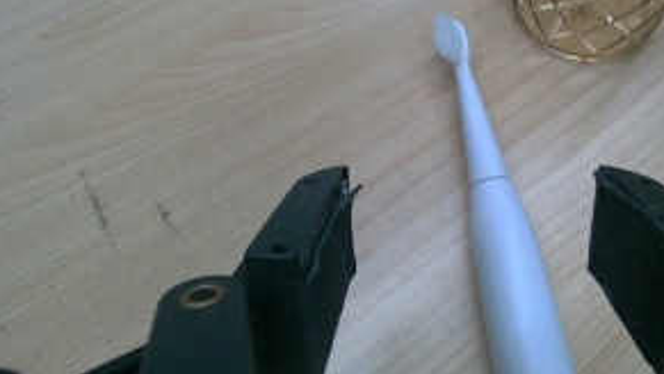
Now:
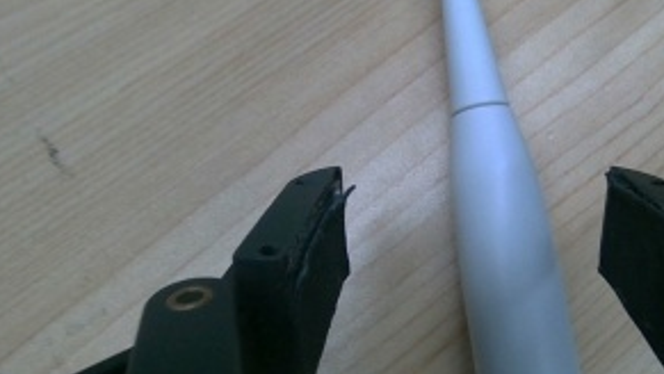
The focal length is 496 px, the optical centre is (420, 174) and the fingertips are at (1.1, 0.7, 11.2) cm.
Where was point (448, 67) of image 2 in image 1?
[466, 155]
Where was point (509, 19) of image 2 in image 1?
[507, 128]
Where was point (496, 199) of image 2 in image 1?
[505, 245]
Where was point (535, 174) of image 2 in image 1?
[532, 230]
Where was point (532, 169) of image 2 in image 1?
[530, 226]
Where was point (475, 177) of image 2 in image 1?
[489, 227]
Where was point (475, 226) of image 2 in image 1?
[490, 265]
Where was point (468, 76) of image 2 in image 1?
[482, 159]
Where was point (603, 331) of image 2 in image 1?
[591, 352]
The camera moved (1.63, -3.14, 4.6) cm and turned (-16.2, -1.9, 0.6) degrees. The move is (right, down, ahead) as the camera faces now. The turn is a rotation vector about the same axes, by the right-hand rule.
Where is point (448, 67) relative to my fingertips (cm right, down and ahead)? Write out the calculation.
In image 1: (466, 155)
Lens distortion: small
With the camera's turn undone = (466, 155) rotated by (16.2, 1.9, -0.6) degrees = (485, 8)
Disparity in y = 8 - 67 = -59 px
Pixels from centre = 8 - 174 = -166 px
Depth = (focal length · move down - pixels from centre · move ahead) / disparity = (496 · (-3.14) - (-166) · 4.6) / (-59) = (-1557.44 - (-763.6)) / (-59) = -793.84 / (-59) = 13.5 cm
Right of the camera = (x - centre x) · depth / focal length = (448 - 420) · 13.5 / 496 = 0.8 cm
Down from the camera = (y - centre y) · depth / focal length = (67 - 174) · 13.5 / 496 = -2.9 cm
From the fingertips = (right, down, depth) - fingertips = (0.8, -2.9, 13.5) - (1.1, 0.7, 11.2) = (-0.3, -3.6, 2.3) cm
Would closing now pinch that exact spot? no
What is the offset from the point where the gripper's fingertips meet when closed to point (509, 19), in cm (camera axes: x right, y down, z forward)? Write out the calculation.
In image 1: (507, 128)
Lens distortion: small
With the camera's turn undone = (507, 128) rotated by (16.2, 1.9, -0.6) degrees = (530, -23)
Disparity in y = -23 - 19 = -42 px
Pixels from centre = -23 - 174 = -197 px
Depth = (focal length · move down - pixels from centre · move ahead) / disparity = (496 · (-3.14) - (-197) · 4.6) / (-42) = (-1557.44 - (-906.2)) / (-42) = -651.24 / (-42) = 15.5 cm
Right of the camera = (x - centre x) · depth / focal length = (509 - 420) · 15.5 / 496 = 2.8 cm
Down from the camera = (y - centre y) · depth / focal length = (19 - 174) · 15.5 / 496 = -4.8 cm
From the fingertips = (right, down, depth) - fingertips = (2.8, -4.8, 15.5) - (1.1, 0.7, 11.2) = (1.7, -5.5, 4.3) cm
Would closing now pinch that exact spot? no
